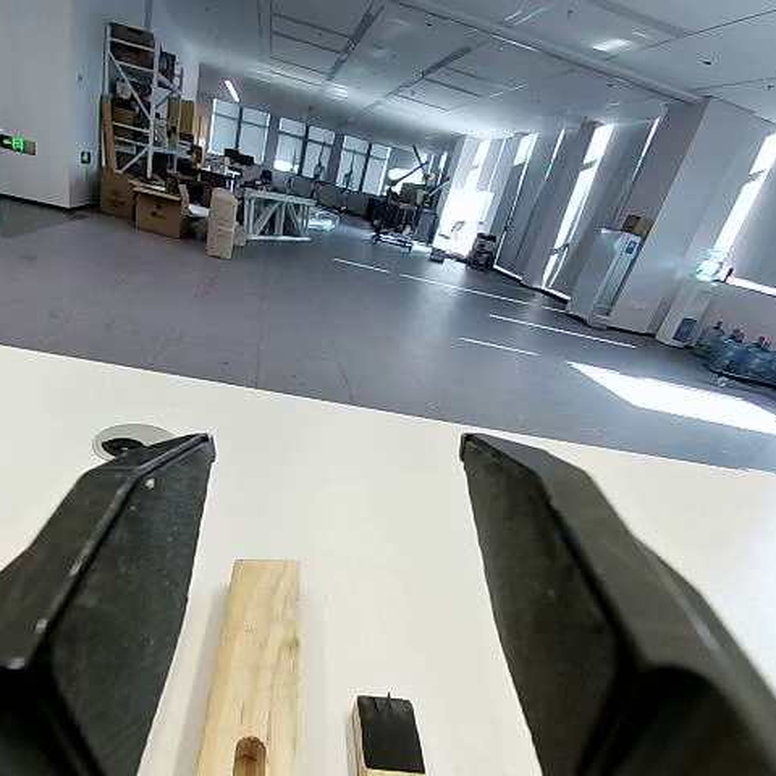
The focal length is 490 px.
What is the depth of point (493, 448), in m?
0.087
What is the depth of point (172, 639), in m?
0.081
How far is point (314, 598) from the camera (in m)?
0.269
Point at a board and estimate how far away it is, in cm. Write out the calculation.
Pixel: (253, 720)
Edge pixels: (215, 668), (297, 669)
Apparent span = sqrt((297 - 215)^2 + (669 - 668)^2) = 82 px
Actual span ≈ 3.3 cm
Distance = focal length * actual span / apparent span = 490 * 3.3 / 82 = 19.7 cm
